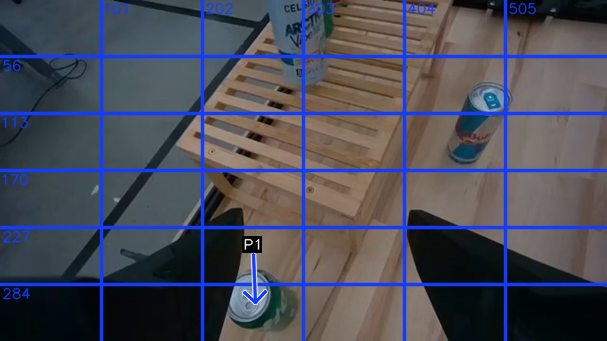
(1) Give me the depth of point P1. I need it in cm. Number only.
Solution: 33.4
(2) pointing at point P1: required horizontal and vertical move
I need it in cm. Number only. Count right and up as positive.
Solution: (-6.5, -19.1)
